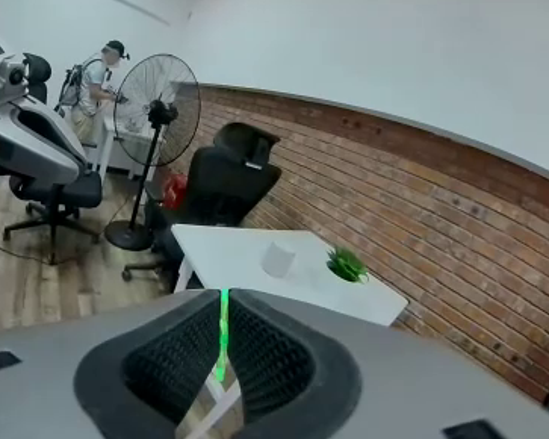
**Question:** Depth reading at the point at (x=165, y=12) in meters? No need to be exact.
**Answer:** about 1.9 meters

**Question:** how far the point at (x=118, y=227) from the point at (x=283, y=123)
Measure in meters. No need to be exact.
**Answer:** about 1.5 meters

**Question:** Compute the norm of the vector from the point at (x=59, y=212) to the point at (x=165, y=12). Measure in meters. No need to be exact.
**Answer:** about 2.6 meters

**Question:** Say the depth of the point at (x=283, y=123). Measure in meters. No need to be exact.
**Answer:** about 1.5 meters

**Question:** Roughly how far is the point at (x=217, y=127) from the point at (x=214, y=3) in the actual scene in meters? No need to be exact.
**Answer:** about 1.5 meters

